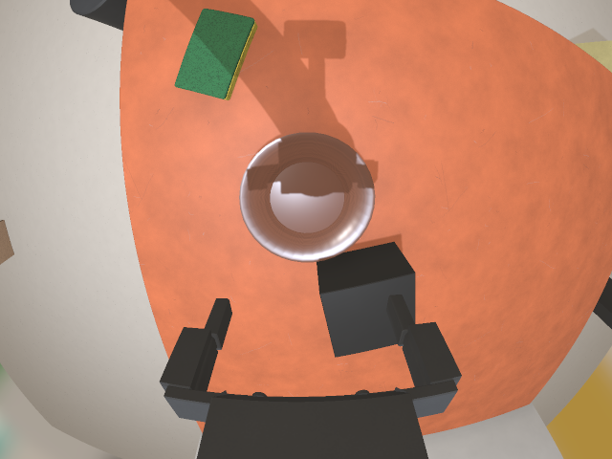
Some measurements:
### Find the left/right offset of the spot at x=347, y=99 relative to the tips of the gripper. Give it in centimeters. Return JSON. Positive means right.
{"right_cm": 4.2}

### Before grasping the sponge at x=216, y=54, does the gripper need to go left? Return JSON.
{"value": true}

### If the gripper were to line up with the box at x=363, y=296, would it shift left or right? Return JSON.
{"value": "right"}

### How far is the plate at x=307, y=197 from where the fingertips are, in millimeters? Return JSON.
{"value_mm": 175}

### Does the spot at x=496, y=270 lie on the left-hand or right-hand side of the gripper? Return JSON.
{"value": "right"}

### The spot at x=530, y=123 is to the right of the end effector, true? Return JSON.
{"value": true}

